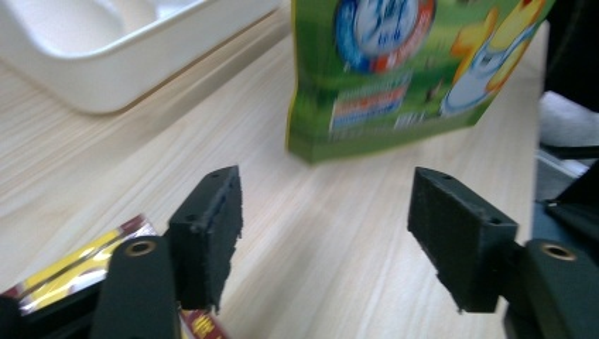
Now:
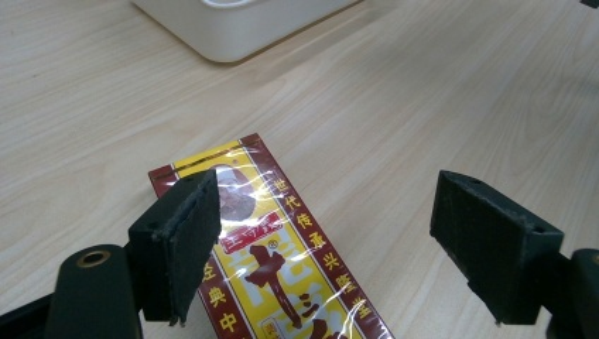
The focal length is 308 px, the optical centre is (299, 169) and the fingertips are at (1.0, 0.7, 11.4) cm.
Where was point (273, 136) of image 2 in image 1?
[172, 200]
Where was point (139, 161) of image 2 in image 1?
out of view
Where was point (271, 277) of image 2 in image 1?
out of view
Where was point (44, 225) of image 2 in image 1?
out of view
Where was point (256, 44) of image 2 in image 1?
[141, 87]
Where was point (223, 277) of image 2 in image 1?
out of view
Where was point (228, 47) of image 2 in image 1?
[103, 97]
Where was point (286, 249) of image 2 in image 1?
out of view
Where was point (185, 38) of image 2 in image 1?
[50, 85]
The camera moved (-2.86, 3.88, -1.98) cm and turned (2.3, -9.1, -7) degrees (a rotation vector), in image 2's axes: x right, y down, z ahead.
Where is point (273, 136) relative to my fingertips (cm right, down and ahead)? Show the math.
Match in image 1: (172, 200)
Lens distortion: small
Corrected for the turn = (172, 200) rotated by (-2.3, 9.1, 7) degrees = (222, 199)
Disparity in y = 199 − 136 = 63 px
Pixels from centre = 199 − 169 = 30 px
Depth = (focal length × move down − pixels from centre × move ahead) ÷ disparity = (308 × 3.88 − 30 × (-1.98)) ÷ 63 = (1195.04 − (-59.4)) ÷ 63 = 1254.44 ÷ 63 = 19.9 cm
Right of the camera = (x − centre x) × depth ÷ focal length = (273 − 299) × 19.9 ÷ 308 = -1.7 cm
Down from the camera = (y − centre y) × depth ÷ focal length = (136 − 169) × 19.9 ÷ 308 = -2.1 cm
Offset = (right, down, depth) − fingertips = (-1.7, -2.1, 19.9) − (1.0, 0.7, 11.4) = (-2.7, -2.8, 8.5) cm
Between the fingers? no
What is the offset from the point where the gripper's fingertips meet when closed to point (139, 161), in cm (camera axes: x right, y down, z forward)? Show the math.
Match in image 1: out of view, so can't triangulate
Estimated depth ≈ 17.6 cm
Right of the camera = (x − centre x) × depth ÷ focal length = (139 − 299) × 17.6 ÷ 308 = -9.1 cm
Down from the camera = (y − centre y) × depth ÷ focal length = (161 − 169) × 17.6 ÷ 308 = -0.5 cm
Offset = (right, down, depth) − fingertips = (-9.1, -0.5, 17.6) − (1.0, 0.7, 11.4) = (-10.1, -1.2, 6.2) cm
Between the fingers? no
